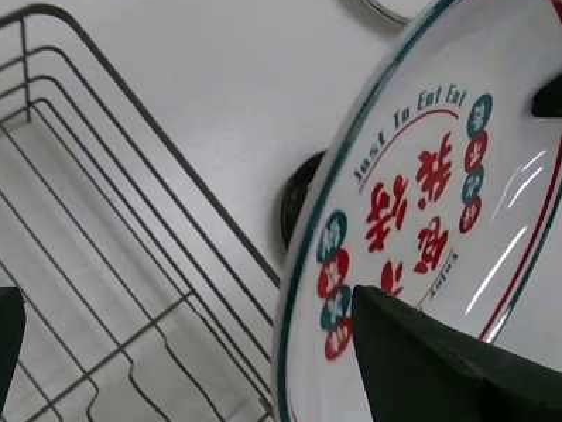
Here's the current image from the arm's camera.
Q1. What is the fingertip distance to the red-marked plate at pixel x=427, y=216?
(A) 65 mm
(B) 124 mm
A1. (B) 124 mm

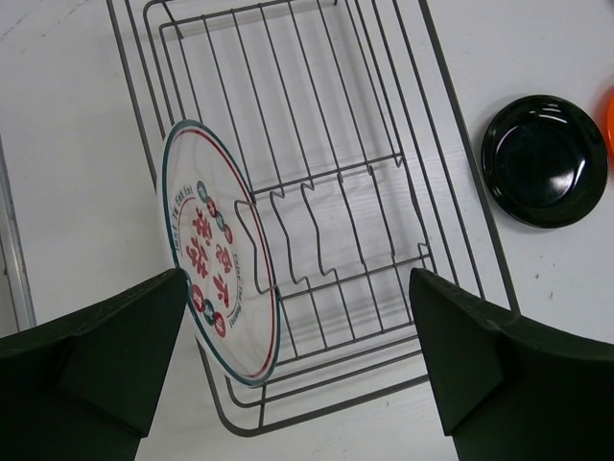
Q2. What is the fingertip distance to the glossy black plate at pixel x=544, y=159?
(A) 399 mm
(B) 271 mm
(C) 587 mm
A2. (A) 399 mm

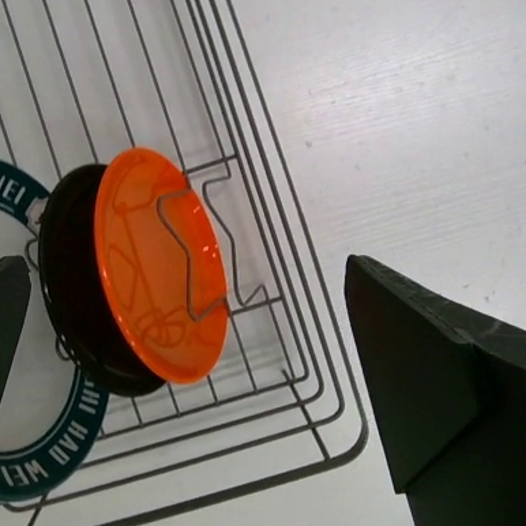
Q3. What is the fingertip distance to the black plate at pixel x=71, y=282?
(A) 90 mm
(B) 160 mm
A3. (B) 160 mm

